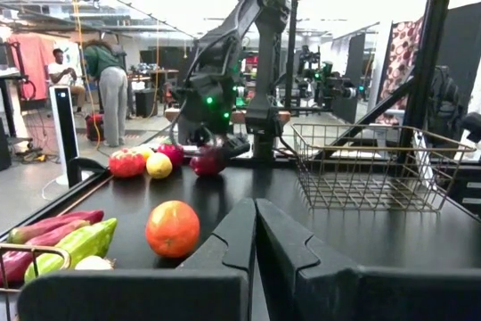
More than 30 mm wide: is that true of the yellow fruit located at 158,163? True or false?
True

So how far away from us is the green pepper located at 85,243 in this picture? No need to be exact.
35 cm

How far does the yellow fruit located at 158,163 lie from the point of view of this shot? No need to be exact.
65 cm

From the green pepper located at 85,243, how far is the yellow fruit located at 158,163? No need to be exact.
32 cm

